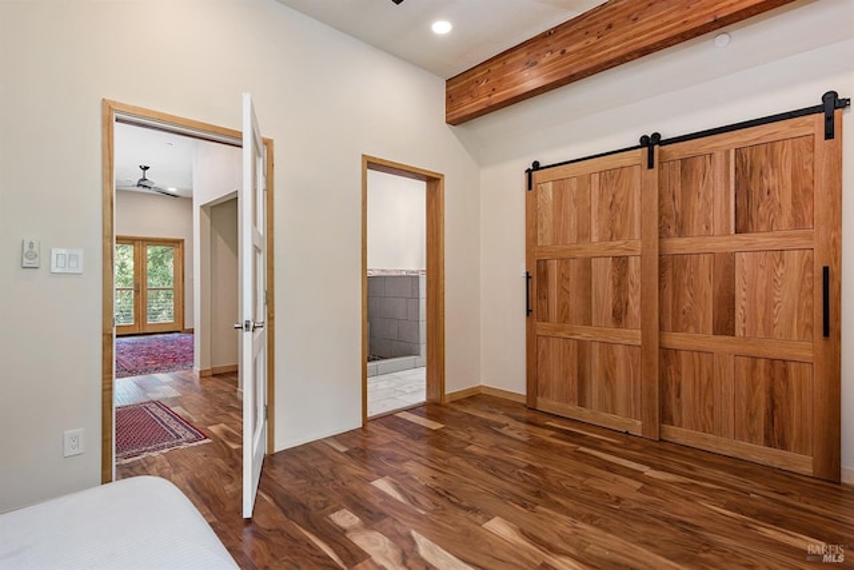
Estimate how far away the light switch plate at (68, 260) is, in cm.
209.2
